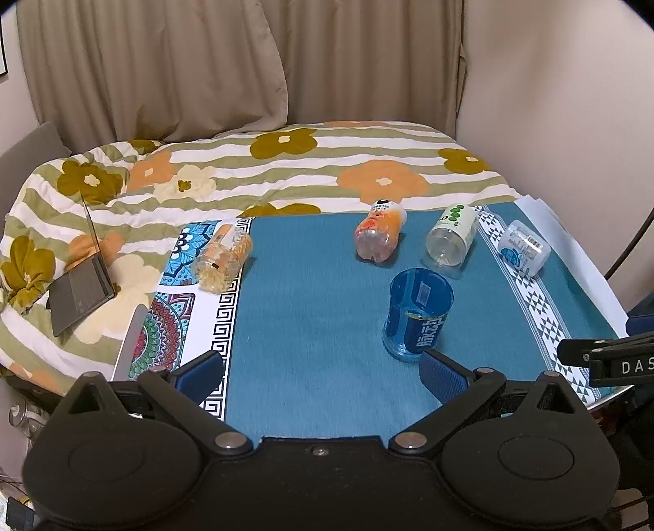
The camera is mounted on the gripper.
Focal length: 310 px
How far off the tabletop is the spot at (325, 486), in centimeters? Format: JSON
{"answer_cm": 24.3}
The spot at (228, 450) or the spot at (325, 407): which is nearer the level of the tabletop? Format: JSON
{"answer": "spot at (325, 407)"}
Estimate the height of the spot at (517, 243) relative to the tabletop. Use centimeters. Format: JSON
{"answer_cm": 4.5}
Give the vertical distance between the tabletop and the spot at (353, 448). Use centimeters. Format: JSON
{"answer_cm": 23.5}
